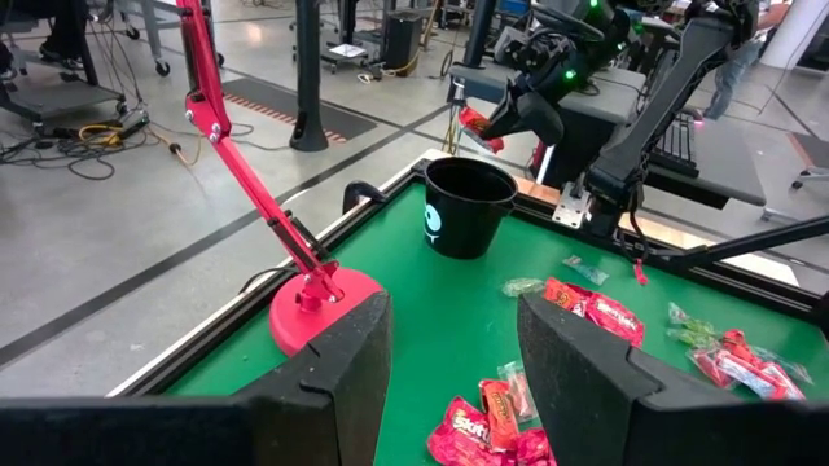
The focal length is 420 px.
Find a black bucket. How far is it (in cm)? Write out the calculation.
Pixel: (470, 188)
Edge pixels: (470, 159), (470, 258)
Size in pixels = 258 − 159 = 99 px
Actual size ≈ 16.9 cm
Depth = focal length × actual size / size in pixels = 420 × 16.9 / 99 = 71.7 cm
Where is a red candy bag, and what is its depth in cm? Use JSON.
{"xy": [496, 401], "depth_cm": 44.0}
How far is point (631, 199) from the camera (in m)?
0.700
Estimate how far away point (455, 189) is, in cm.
72.3
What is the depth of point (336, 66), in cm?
442.8
